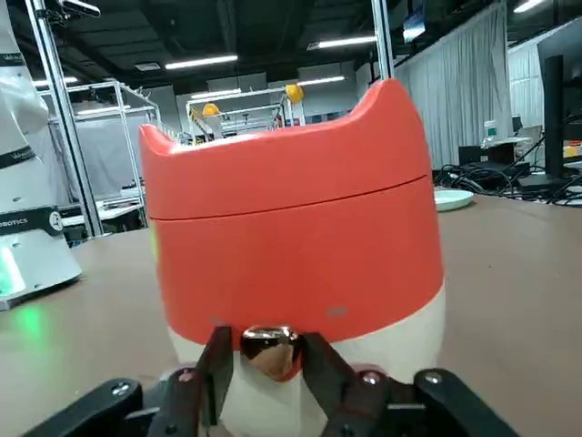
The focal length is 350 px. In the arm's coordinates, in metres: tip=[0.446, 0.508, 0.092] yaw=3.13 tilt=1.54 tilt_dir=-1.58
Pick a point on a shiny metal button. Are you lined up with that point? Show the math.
Shiny metal button: at (269, 346)
Spot straight below the gripper: (272, 343)
Error right in the picture ≈ -0.001 m
Error up in the picture ≈ -0.008 m
Picture right, in the arm's axes = (cos(yaw), sin(yaw)) = (cos(3.13), sin(3.13)) = (-1.000, 0.012)
Picture up, in the arm's axes = (-sin(yaw), cos(yaw)) = (-0.012, -1.000)
Move = error right * picture right + error up * picture up = -0.001 * (-1.000, 0.012) + (-0.008) * (-0.012, -1.000) = (0.001, 0.008) m
Target = tip + move = (0.446, 0.508) + (0.001, 0.008) = (0.447, 0.516) m
Distance to move = sqrt(0.001^2 + 0.008^2) = 0.008 m
Lined up (within 0.02 m)? 0.008 < 0.02, so yes
